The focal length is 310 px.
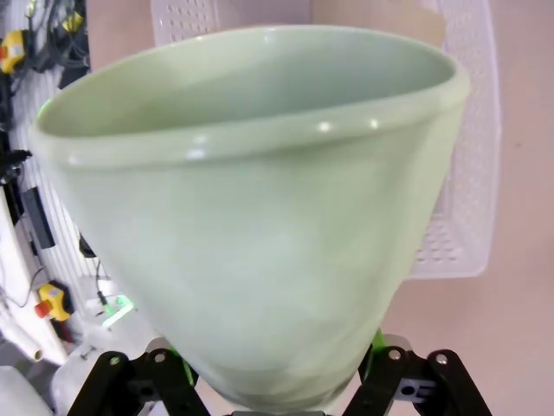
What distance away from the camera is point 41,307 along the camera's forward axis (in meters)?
0.60

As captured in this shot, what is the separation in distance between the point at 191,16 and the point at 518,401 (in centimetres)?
56.5

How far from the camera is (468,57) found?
19.5 cm

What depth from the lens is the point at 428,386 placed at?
84 millimetres

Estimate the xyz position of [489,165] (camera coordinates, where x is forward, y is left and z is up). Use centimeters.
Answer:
(15.7, -12.6, 3.2)

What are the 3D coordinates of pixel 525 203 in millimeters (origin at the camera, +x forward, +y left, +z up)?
(218, -218, 14)

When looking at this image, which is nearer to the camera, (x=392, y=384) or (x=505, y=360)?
(x=392, y=384)

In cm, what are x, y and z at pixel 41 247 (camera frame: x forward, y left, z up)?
(62.0, 59.2, -7.0)

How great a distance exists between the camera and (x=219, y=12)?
0.23 meters

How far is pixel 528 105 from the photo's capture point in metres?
0.19

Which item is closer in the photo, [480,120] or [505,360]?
[480,120]

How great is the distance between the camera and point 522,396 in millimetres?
278

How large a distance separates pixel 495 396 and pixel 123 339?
0.61m

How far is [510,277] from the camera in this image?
242 mm

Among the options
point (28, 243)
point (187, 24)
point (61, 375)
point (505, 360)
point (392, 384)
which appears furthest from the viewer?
point (28, 243)

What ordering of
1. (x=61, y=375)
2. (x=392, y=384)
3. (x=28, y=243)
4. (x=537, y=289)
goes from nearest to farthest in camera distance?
(x=392, y=384)
(x=537, y=289)
(x=61, y=375)
(x=28, y=243)

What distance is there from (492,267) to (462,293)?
0.04m

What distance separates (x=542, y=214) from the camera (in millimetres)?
215

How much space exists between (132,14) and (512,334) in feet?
1.74

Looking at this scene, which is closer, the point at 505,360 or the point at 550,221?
the point at 550,221

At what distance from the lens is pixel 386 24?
8.09 inches

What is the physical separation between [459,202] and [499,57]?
0.13 meters

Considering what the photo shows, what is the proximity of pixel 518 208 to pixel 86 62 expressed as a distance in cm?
62.5
